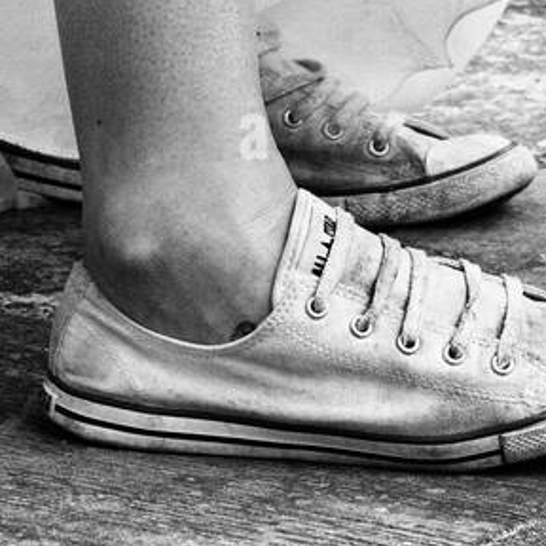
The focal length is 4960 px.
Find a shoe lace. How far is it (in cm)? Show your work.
Location: (416, 294)
Edges: (325, 266), (524, 327)
Apparent size = √((524 − 325)² + (327 − 266)²) = 208 px
True size ≈ 8.7 cm
Depth = focal length × true size ÷ apparent size = 4960 × 8.7 ÷ 208 = 207.5 cm
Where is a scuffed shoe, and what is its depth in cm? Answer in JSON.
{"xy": [361, 363], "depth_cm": 203.4}
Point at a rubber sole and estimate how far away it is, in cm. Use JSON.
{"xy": [366, 442], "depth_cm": 203.8}
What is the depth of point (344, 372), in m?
2.04
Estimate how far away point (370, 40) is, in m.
2.46
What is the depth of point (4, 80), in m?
2.29
